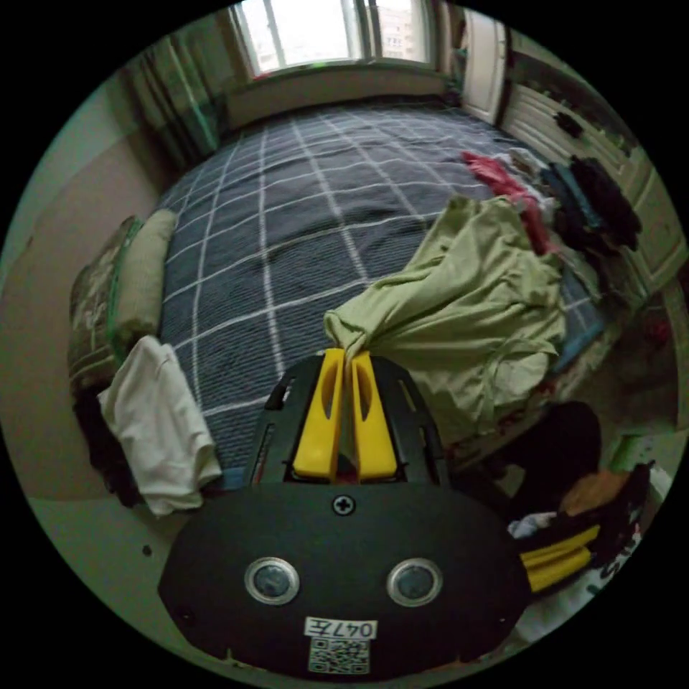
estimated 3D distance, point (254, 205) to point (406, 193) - 52.0 cm
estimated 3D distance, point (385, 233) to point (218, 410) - 58.4 cm
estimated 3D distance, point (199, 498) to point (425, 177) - 118.8 cm
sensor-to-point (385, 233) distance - 47.8 cm
